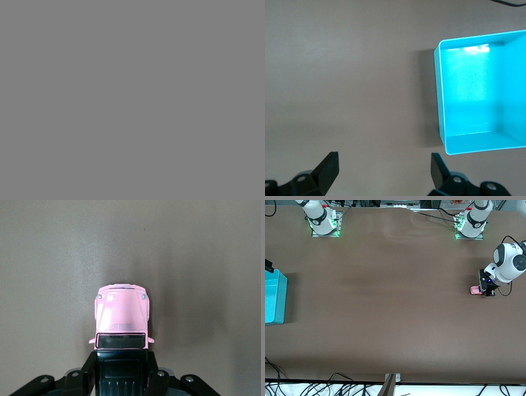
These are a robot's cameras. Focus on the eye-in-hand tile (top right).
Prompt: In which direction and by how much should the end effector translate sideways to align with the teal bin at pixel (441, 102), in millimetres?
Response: right: 144 mm

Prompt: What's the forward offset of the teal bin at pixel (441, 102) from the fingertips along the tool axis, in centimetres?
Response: 30 cm

